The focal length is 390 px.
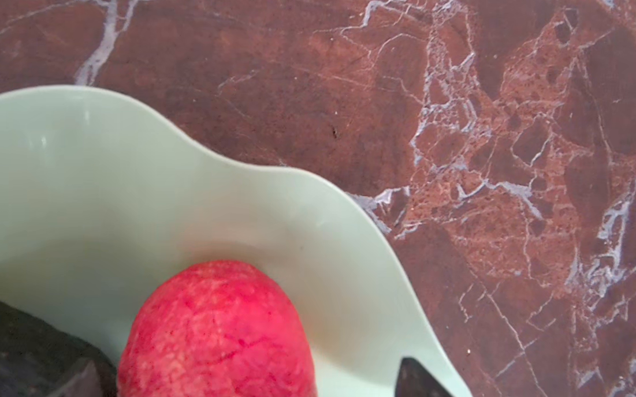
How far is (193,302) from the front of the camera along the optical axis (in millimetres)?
100

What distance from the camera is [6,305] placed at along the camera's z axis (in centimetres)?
10.0

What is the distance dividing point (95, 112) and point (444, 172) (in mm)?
164

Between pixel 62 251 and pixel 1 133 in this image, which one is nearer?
pixel 1 133

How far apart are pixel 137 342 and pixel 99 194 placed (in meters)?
0.039

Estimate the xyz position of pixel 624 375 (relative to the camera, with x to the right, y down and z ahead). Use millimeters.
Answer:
(155, 84, 245)

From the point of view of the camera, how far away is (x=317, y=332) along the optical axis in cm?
13.6

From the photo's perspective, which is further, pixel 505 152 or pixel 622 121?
pixel 622 121

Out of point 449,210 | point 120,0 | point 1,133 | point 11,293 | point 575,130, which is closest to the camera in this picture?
point 1,133

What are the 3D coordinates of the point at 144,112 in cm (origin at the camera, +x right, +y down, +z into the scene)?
(-4.3, -2.0, 8.9)

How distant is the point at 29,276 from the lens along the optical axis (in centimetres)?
10.8

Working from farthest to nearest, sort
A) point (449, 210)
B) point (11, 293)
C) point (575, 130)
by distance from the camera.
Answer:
point (575, 130) > point (449, 210) > point (11, 293)

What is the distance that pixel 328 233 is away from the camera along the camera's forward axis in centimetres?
11.7

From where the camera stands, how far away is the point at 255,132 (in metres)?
0.165

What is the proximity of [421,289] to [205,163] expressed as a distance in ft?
0.432

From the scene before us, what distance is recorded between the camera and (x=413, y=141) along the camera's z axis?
197 mm

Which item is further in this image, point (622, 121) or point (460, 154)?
point (622, 121)

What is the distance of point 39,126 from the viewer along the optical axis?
8.3cm

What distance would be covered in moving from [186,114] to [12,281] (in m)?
0.083

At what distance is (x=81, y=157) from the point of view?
0.302 feet

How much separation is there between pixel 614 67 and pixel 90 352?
29.7cm

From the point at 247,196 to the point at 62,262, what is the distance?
63mm

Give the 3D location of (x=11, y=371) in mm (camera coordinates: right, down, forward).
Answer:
(-76, 40, 88)
